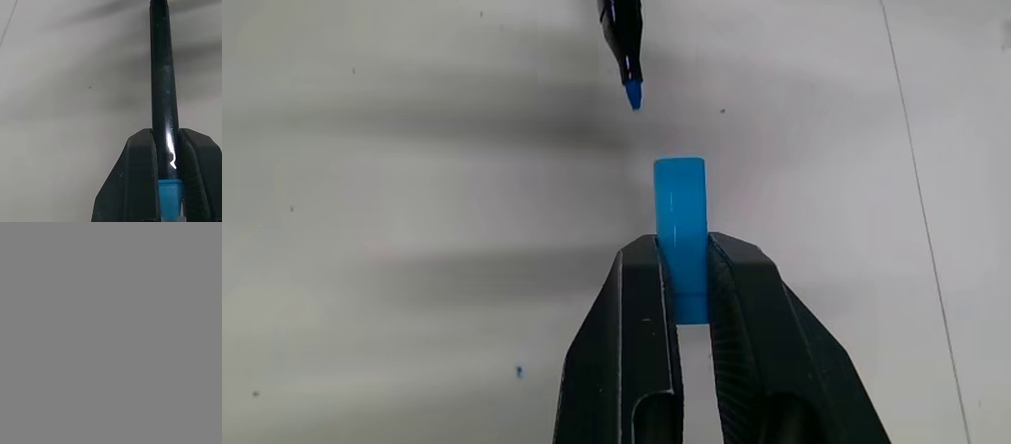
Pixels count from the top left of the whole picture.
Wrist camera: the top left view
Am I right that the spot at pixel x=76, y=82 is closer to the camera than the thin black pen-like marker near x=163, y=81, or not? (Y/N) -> N.
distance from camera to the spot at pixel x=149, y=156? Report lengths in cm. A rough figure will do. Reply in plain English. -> The depth of the spot at pixel x=149, y=156 is 7 centimeters.
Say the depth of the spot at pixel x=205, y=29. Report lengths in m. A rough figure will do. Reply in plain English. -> Measured from the camera, the spot at pixel x=205, y=29 is 0.17 meters away.
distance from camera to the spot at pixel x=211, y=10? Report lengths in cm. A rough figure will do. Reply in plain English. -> The depth of the spot at pixel x=211, y=10 is 17 centimeters.
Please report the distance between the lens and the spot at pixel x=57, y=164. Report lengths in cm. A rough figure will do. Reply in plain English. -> Relative to the camera, the spot at pixel x=57, y=164 sits at a depth of 17 centimeters.
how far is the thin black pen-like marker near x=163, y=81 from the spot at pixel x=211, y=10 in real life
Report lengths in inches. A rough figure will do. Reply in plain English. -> The vector from the spot at pixel x=211, y=10 to the thin black pen-like marker near x=163, y=81 has a length of 4 inches.
